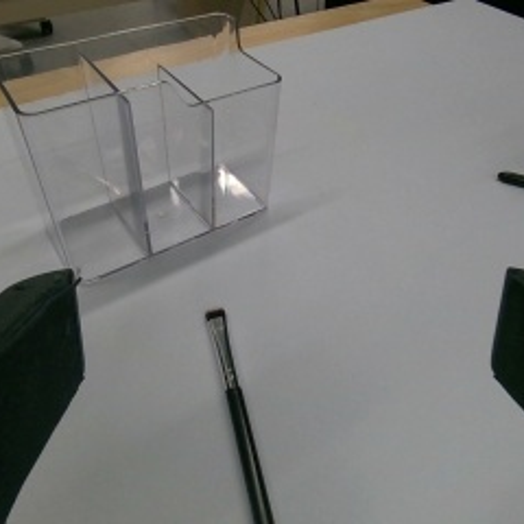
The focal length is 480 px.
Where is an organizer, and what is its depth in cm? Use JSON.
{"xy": [143, 103], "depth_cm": 20.2}
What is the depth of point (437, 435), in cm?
20.1
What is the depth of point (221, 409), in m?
0.207
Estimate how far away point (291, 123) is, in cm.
37.6
